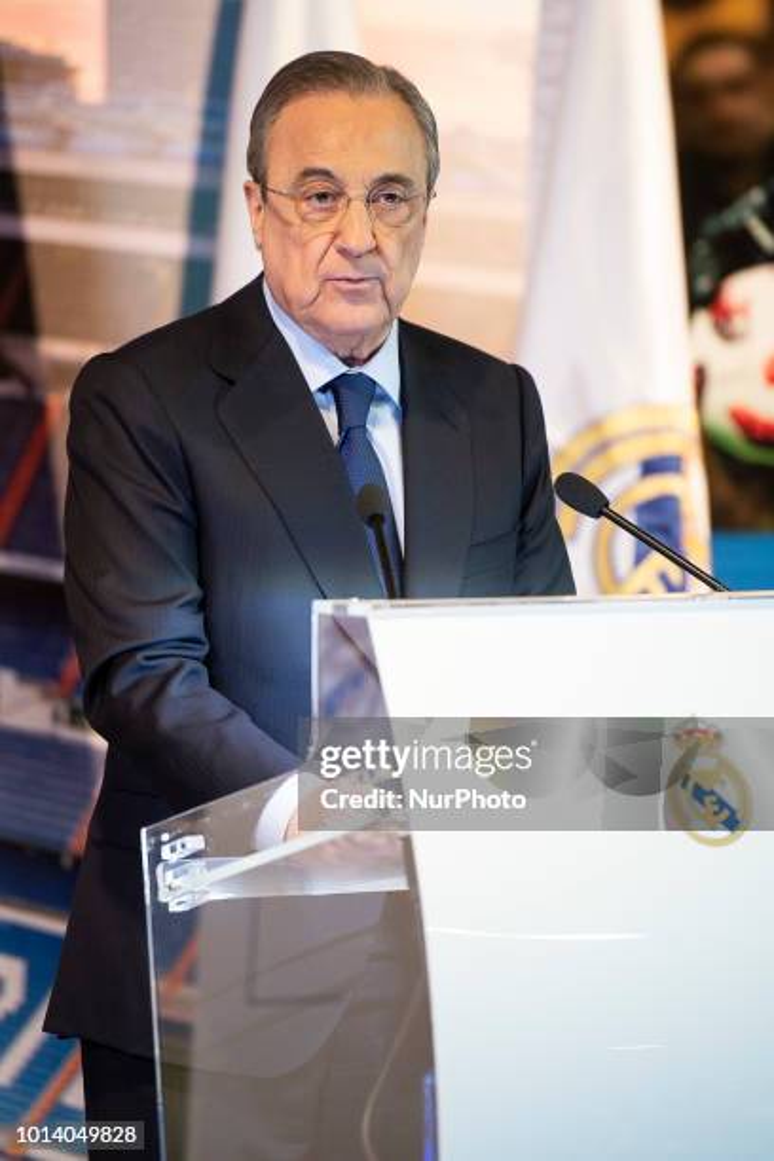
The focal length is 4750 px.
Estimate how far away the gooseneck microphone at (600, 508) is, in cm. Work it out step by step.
Edges: (556, 480), (727, 587)
Real size across the view ≈ 14.8 cm
Size in pixels = sqrt((727 - 556)^2 + (587 - 480)^2) = 202 px
Depth = focal length * real size / size in pixels = 4750 * 14.8 / 202 = 348.0 cm
